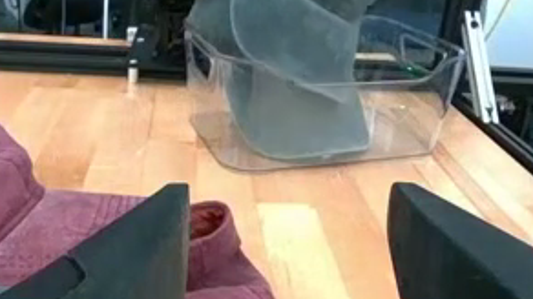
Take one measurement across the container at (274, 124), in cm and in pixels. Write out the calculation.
Physical size ≈ 26.5 cm
Edges: (191, 104), (457, 82)
Size in the image = √((457 - 191)² + (104 - 82)²) = 267 px
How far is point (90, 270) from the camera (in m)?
0.07
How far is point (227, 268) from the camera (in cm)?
33.8
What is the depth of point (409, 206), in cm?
9.5
